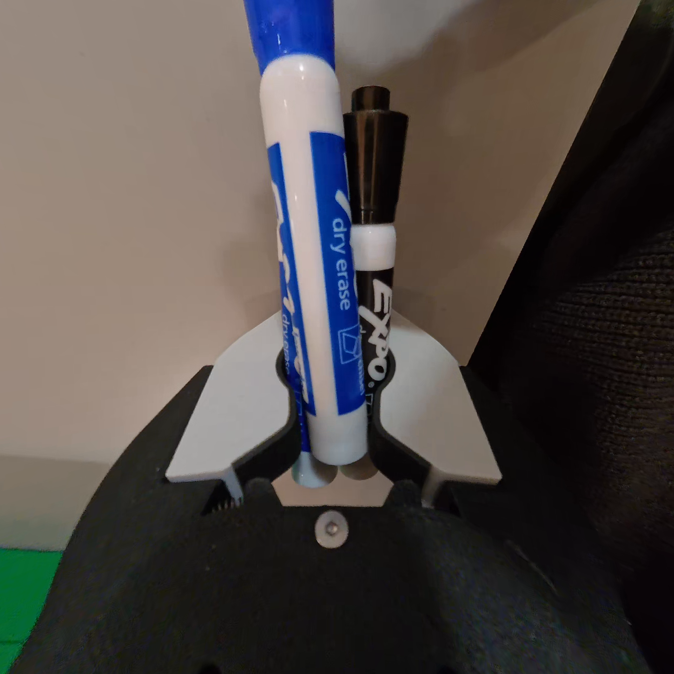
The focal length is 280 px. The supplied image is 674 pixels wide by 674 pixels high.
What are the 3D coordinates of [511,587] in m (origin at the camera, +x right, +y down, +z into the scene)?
(0.027, 0.038, 0.043)

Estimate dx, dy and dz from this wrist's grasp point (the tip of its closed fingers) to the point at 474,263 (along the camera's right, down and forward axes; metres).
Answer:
(0.075, -0.031, 0.007)

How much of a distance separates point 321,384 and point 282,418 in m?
0.01

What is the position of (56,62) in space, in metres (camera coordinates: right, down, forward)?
(-0.114, -0.112, 0.115)

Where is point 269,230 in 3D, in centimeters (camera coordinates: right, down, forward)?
(-3.4, -5.3, 14.1)

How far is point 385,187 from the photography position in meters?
0.07

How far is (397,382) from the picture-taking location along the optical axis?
8.8 centimetres

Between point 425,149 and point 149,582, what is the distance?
6.69 inches

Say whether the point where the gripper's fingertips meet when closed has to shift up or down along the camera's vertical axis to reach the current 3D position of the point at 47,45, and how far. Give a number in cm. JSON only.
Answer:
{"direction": "up", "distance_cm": 10.8}

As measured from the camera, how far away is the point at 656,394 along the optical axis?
137 millimetres

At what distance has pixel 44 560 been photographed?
0.635 ft

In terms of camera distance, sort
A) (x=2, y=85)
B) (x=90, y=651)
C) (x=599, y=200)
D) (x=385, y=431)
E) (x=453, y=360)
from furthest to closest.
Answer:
(x=599, y=200)
(x=2, y=85)
(x=453, y=360)
(x=385, y=431)
(x=90, y=651)

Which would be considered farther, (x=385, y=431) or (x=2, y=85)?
(x=2, y=85)

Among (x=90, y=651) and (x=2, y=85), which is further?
(x=2, y=85)

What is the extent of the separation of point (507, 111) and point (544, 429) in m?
0.18

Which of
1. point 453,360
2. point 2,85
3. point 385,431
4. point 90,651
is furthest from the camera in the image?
point 2,85

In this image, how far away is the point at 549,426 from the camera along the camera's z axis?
174 mm

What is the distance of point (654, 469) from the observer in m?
0.14

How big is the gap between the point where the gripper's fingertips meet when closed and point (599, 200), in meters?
0.16

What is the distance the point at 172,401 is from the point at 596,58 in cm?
21.9

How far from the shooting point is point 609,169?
0.15 metres

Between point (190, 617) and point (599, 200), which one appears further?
point (599, 200)

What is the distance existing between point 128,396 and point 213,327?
0.07 metres

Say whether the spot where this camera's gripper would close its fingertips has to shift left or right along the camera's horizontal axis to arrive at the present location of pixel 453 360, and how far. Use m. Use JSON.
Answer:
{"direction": "right", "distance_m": 0.041}

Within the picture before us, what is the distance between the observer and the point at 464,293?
15.7 centimetres

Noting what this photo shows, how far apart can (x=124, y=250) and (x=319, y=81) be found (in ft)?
0.44

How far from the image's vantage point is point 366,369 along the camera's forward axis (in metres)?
0.09
